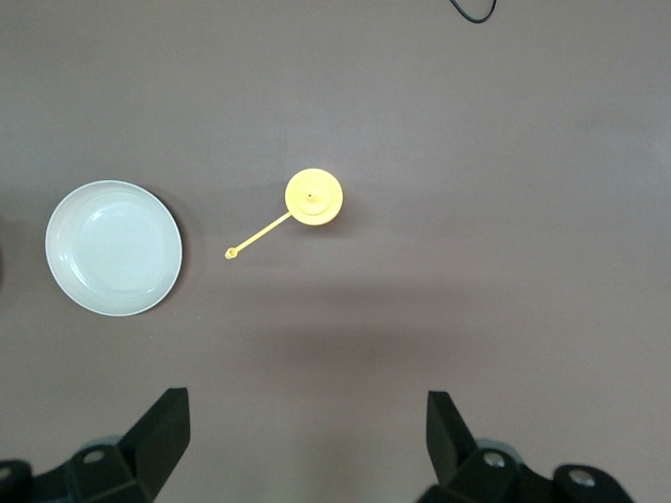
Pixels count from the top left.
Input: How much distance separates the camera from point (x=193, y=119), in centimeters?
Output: 58.9
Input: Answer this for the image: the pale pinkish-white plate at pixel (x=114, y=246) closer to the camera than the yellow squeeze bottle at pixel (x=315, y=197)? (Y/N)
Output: N
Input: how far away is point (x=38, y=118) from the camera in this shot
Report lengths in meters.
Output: 0.588
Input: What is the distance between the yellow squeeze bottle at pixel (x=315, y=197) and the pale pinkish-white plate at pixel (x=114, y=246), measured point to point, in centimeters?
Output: 35.7
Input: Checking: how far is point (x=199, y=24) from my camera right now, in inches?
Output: 22.6
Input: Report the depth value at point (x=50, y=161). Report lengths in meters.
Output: 0.595
